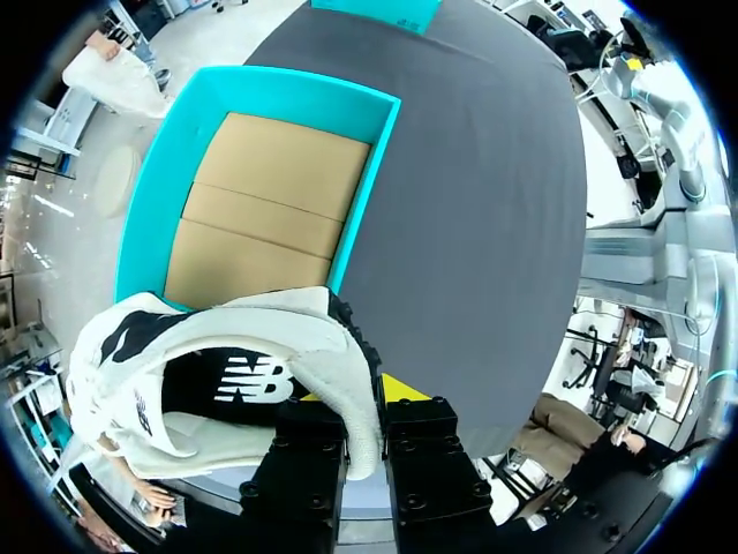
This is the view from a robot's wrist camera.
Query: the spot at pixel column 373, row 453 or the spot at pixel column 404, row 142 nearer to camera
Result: the spot at pixel column 373, row 453
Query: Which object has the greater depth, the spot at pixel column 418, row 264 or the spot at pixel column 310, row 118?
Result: the spot at pixel column 418, row 264
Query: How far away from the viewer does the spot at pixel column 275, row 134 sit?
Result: 334 mm
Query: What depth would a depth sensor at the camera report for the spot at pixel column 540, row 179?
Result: 448 mm
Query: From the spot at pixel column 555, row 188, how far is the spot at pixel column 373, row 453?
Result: 696 mm
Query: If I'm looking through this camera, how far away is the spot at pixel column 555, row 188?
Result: 461 mm
